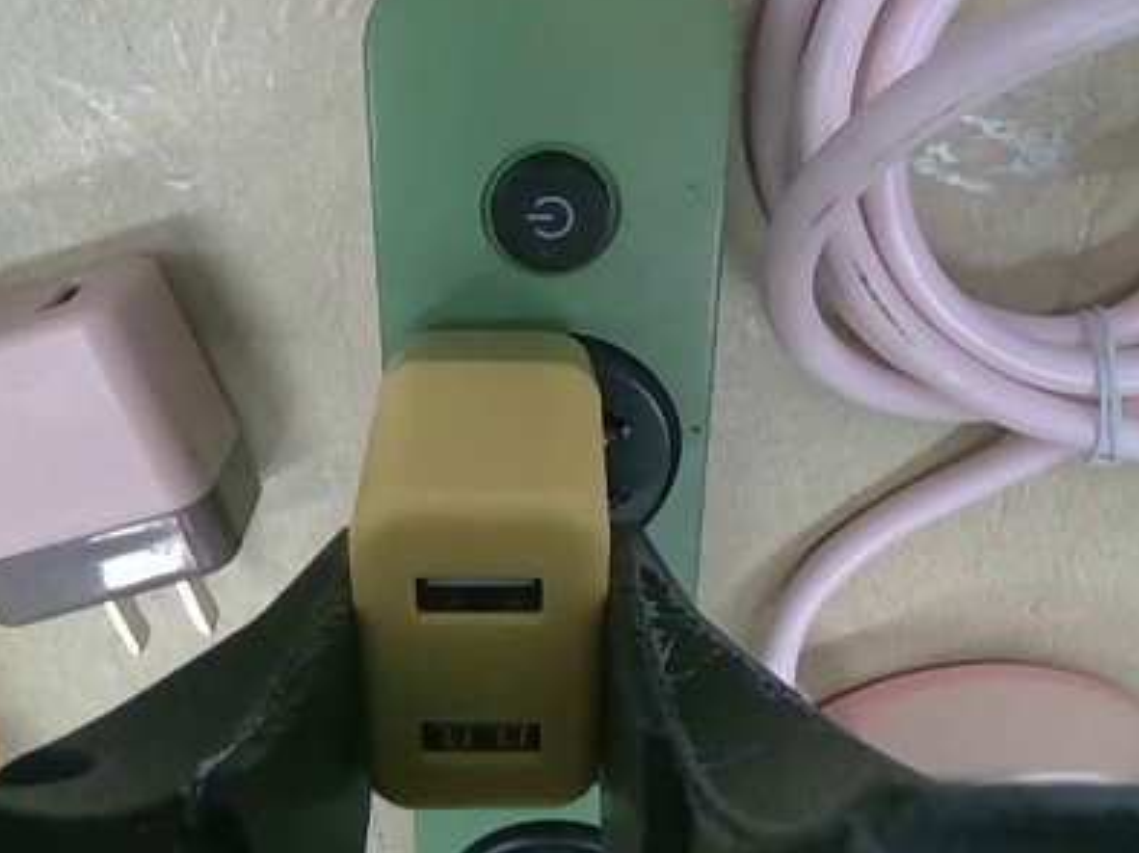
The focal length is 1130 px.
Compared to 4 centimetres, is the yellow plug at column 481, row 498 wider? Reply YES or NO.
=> NO.
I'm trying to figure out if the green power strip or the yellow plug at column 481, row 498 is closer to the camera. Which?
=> The yellow plug.
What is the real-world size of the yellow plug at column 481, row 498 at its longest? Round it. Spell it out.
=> Six centimetres.
